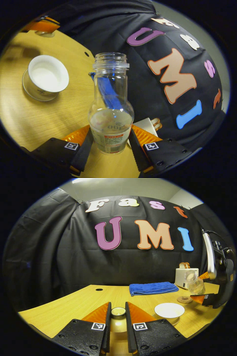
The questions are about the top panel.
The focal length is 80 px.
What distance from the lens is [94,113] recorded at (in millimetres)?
83

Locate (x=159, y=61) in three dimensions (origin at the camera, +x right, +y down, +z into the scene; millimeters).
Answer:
(305, -229, 494)

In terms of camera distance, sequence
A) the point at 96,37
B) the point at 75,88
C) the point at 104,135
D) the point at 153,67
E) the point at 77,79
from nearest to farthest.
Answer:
the point at 104,135, the point at 75,88, the point at 77,79, the point at 153,67, the point at 96,37

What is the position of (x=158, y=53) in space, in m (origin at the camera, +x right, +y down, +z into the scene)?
(0.313, -0.312, 0.499)

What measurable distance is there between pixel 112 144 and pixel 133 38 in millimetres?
762

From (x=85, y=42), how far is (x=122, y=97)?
2.821ft

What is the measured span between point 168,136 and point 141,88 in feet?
1.630

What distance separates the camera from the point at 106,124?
2.96 inches

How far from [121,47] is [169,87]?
52.6 centimetres

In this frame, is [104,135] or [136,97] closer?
[104,135]

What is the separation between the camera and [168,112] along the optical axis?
1.488 ft

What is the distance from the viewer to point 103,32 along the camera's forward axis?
597mm

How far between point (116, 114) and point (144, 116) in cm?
50.4

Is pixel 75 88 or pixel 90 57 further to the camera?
pixel 90 57

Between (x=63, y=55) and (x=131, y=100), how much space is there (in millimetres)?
524

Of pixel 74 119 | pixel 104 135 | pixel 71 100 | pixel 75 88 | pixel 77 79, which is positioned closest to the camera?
pixel 104 135

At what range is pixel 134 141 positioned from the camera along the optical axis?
85 mm

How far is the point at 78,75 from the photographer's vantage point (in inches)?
12.90

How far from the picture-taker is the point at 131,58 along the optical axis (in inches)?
21.96

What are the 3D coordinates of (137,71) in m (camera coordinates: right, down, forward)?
(0.135, -0.142, 0.543)

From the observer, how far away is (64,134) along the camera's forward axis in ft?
0.354

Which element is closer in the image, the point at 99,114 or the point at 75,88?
the point at 99,114

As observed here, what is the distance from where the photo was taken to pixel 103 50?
2.056 ft
